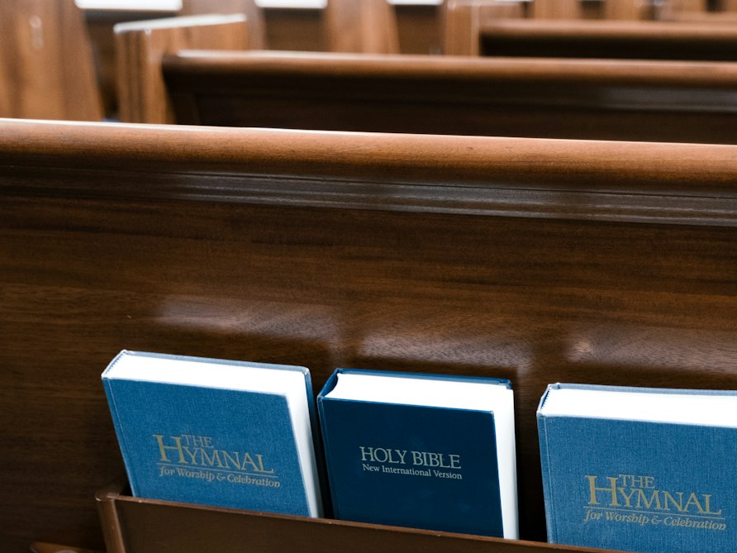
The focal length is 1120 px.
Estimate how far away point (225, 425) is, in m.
0.70
